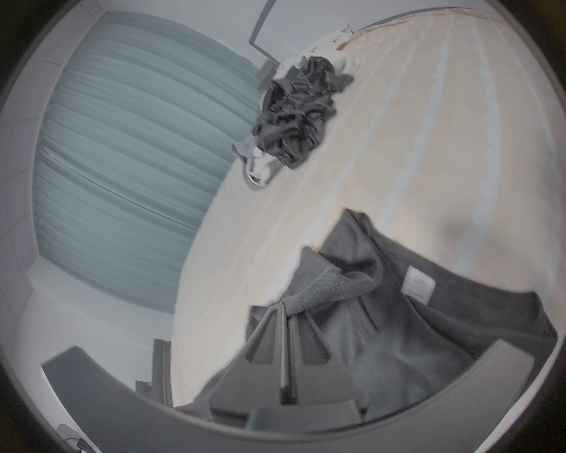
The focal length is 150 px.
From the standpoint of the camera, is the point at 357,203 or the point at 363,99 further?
the point at 363,99

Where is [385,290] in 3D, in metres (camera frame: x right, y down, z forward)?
(0.079, 0.049, 0.100)

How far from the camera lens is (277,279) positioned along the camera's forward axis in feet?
0.70

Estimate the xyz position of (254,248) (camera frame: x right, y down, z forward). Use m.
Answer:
(-0.056, 0.044, 0.300)

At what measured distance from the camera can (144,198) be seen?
1.16 metres

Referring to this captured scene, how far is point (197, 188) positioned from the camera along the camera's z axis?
1.35 m

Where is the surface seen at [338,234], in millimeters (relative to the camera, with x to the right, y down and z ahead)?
(59, 8, 157)

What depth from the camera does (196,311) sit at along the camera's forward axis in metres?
0.47

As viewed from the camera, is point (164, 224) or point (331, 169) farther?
point (164, 224)

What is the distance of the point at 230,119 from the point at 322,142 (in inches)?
54.32

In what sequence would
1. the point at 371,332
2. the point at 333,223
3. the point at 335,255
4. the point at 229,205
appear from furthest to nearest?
the point at 229,205
the point at 333,223
the point at 335,255
the point at 371,332

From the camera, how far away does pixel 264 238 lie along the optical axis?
0.28 meters

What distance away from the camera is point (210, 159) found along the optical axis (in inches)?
50.68

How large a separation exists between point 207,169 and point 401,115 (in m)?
1.52

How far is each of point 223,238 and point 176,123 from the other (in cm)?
133.5

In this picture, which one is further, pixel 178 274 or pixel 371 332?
pixel 178 274

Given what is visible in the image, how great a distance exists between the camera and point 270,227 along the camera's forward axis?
0.924ft

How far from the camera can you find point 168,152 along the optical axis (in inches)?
43.38

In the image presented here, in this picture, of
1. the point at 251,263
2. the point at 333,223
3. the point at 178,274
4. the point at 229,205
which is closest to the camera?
the point at 333,223

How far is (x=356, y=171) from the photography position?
0.572ft

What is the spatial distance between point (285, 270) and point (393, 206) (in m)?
0.15

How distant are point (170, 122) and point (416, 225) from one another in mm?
1697

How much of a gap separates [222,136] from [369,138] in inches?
57.25
